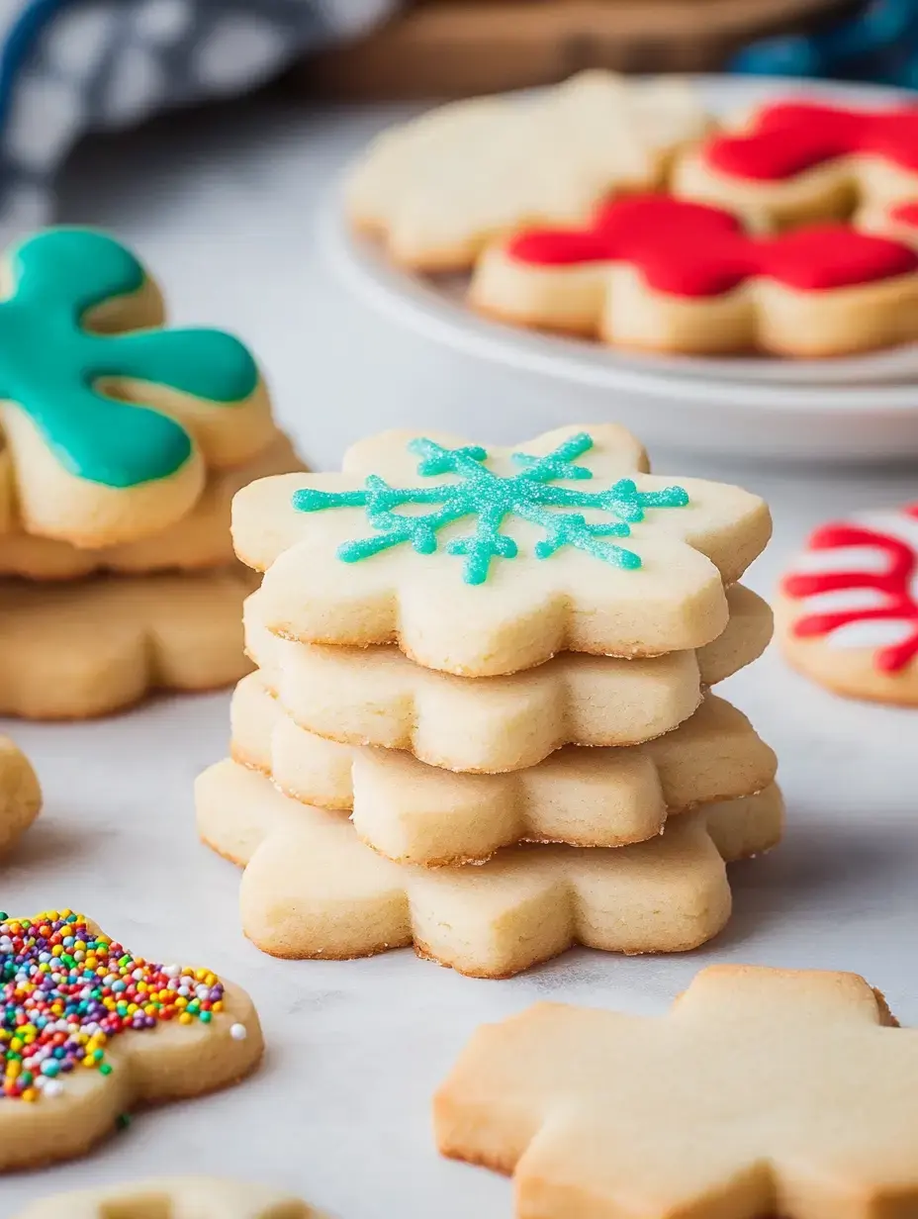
Prompt: Find the distance between the blue icing snowflake design at (494, 509) and the camera. (Unit: centimeters) Roughly is fine. Say it as you would aloud.
Response: Forty-two centimetres

Prompt: Need the farther of the surface at (13, 694) and the cookie with blue icing snowflake at (497, 549) from the camera.
Response: The surface at (13, 694)

Prompt: How far from the camera would you say the surface at (702, 376) is? (Unit: centimeters) Roughly is fine. Say it as you would aloud.
Response: Fifty-five centimetres

Prompt: what's the real distance the surface at (528, 763) to the cookie with blue icing snowflake at (497, 549)
(Unit: centimeters) Roughly is fine. Say it as you would aloud.
Response: Three centimetres

Prompt: Distance from the surface at (13, 694) to the surface at (511, 519)? (Unit: centimeters) Roughly is fine. Say it as you would aloud.
Response: Ten centimetres

Prompt: how far the surface at (702, 376) from the blue icing snowflake design at (494, 509)
(Unit: centimeters) Roughly is fine. Say it as you would aloud.
Response: Fourteen centimetres

Prompt: How far does the camera sit from the surface at (528, 763)? (Unit: centimeters) Roughly is fine. Say it as you would aloud.
Response: Forty centimetres

Prompt: Checking: how far is the surface at (511, 519) from my camera right now? (Unit: centimeters) Roughly is fine. Say it as you would aloud.
Response: Forty-two centimetres

